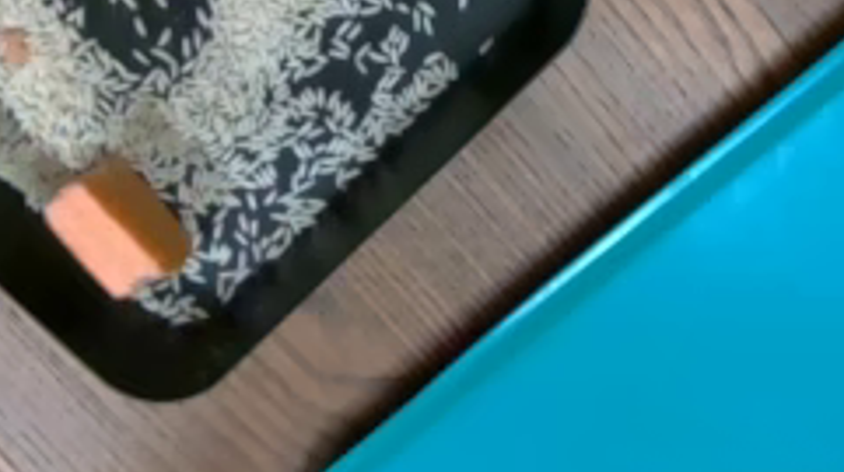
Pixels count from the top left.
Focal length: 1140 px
Based on the photo, is the orange cube seen at [117, 232] narrow enough to grip with fingers that open to 0.02 metres? Return a boolean.
False
Should the orange cube seen at [117, 232] be slid right or left to be centred horizontally, assuming the camera doesn't move?
Right.
